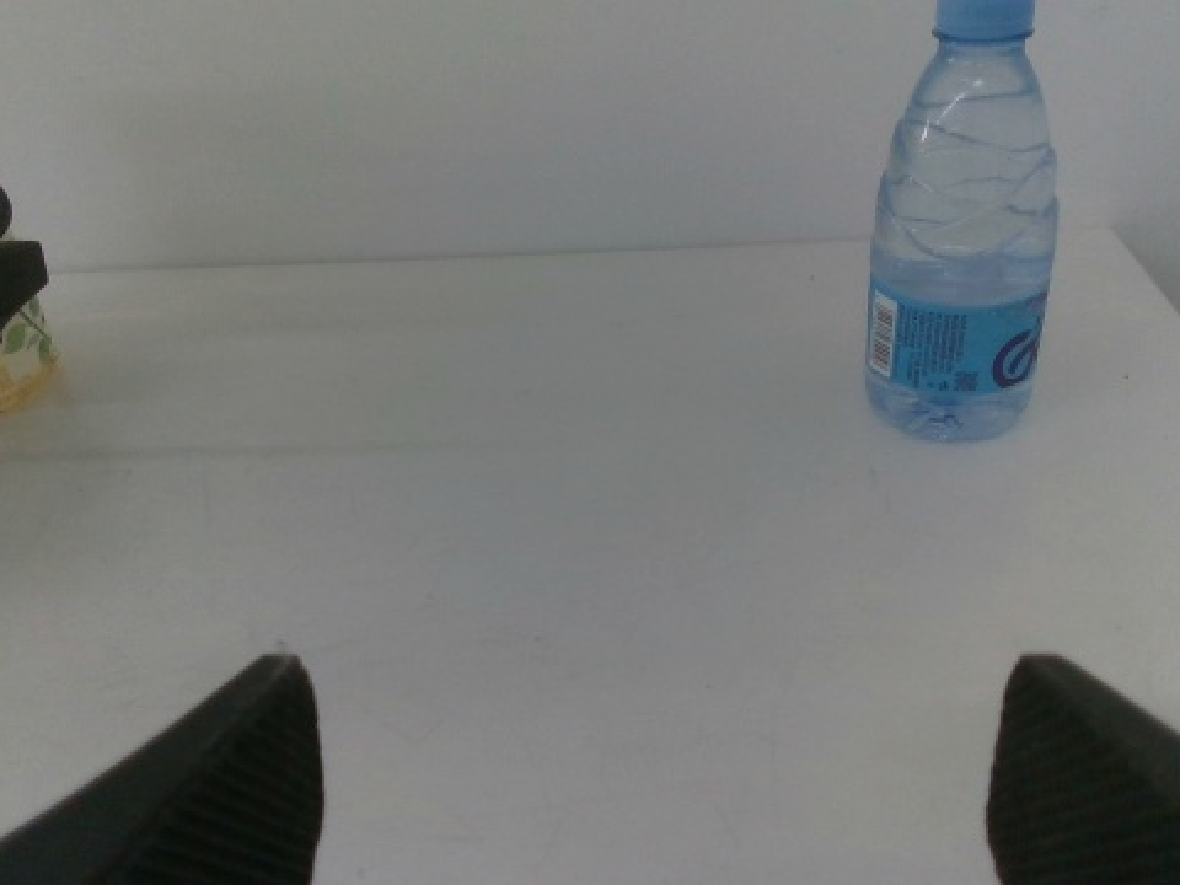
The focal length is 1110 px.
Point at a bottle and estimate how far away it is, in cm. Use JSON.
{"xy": [967, 200], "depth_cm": 39.2}
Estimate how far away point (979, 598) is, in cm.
36.0
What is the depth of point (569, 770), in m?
0.310
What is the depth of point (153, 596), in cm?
39.1
